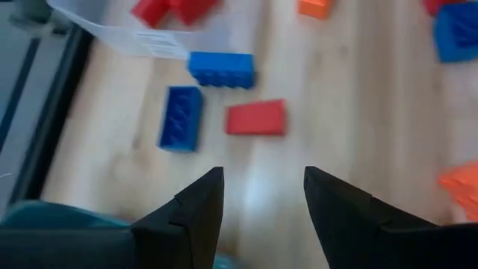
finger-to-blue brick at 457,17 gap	0.249 m
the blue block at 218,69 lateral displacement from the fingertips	Left 0.033 m
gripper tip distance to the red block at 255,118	0.127 m
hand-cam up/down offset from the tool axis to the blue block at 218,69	Up 0.037 m
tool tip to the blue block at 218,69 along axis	0.143 m
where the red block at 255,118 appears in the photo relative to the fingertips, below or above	Above
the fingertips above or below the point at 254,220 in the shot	Above
